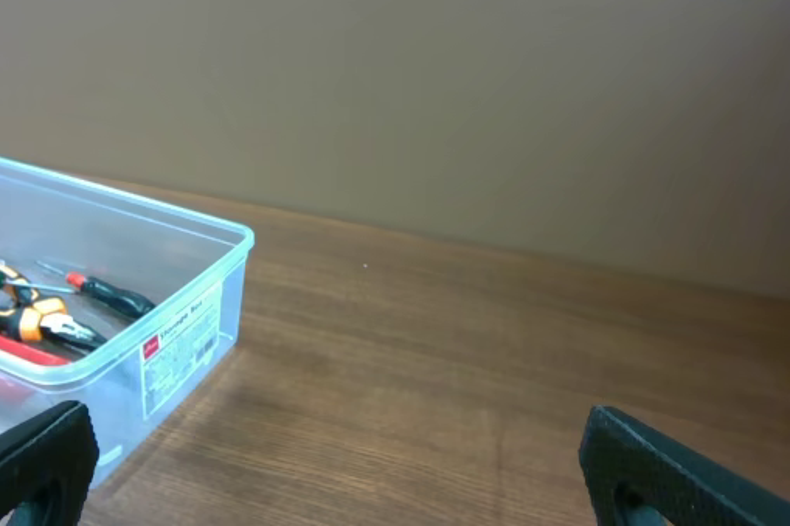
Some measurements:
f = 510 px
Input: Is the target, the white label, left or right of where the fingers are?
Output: Left.
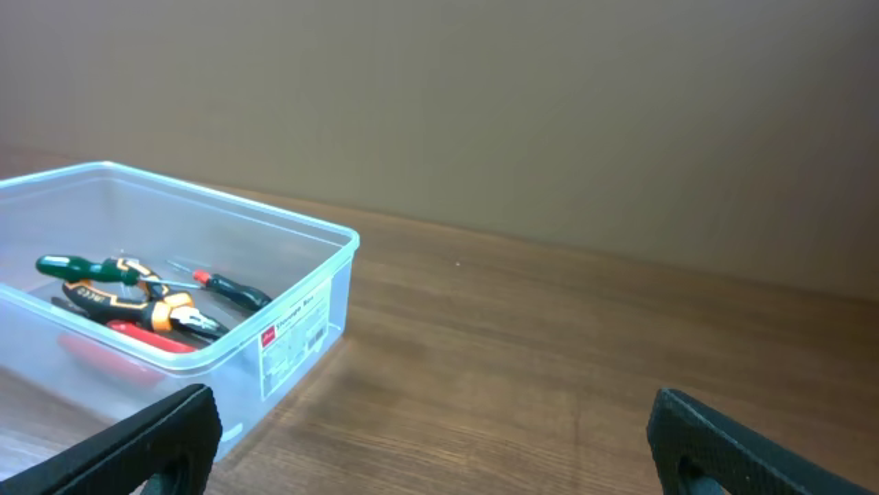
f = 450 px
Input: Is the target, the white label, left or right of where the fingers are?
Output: Left.
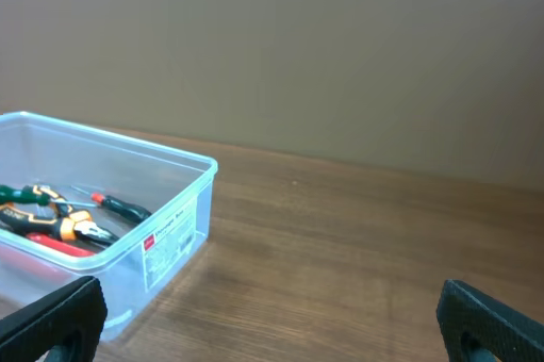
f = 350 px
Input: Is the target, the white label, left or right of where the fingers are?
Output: Left.
